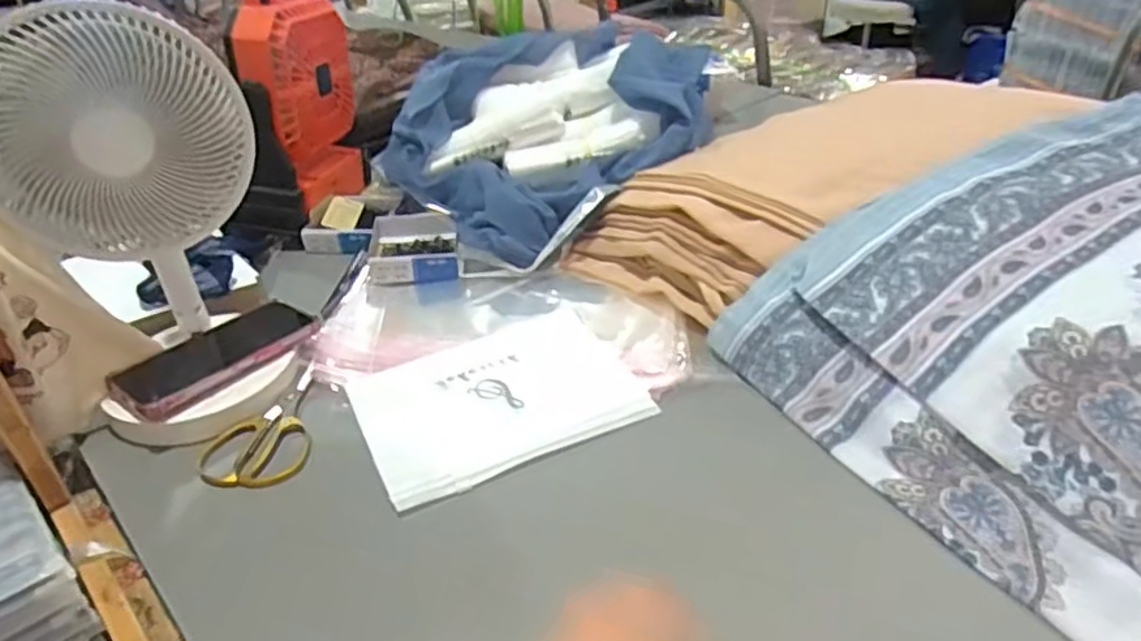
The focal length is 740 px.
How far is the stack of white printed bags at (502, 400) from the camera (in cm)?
63.9
